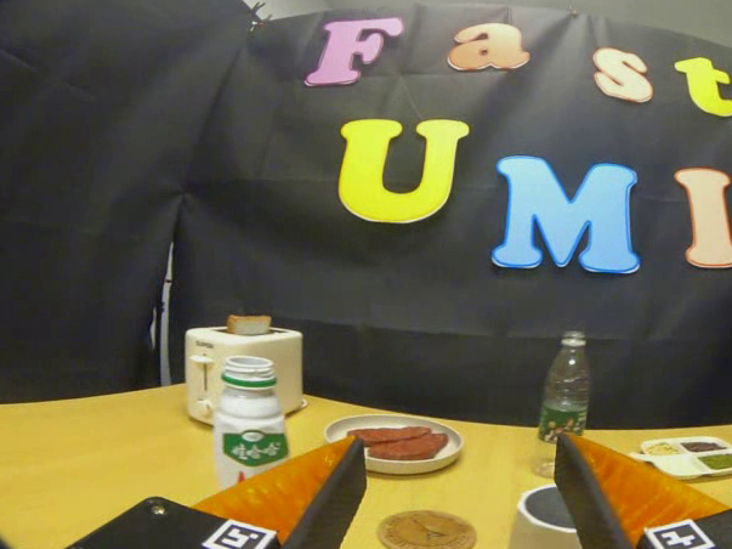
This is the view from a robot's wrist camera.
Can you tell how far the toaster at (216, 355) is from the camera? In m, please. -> 0.562 meters
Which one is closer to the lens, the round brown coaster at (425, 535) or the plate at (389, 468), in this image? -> The round brown coaster
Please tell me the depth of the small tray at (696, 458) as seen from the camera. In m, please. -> 0.365 meters
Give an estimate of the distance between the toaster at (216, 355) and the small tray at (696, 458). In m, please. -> 0.736 meters
